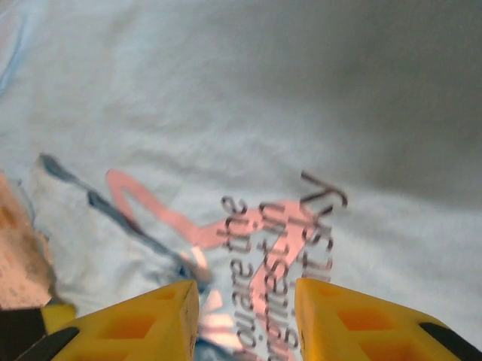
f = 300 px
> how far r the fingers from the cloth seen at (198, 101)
0.086 m.
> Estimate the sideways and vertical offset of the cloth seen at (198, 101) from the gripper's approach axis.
0.021 m to the left, 0.047 m up.
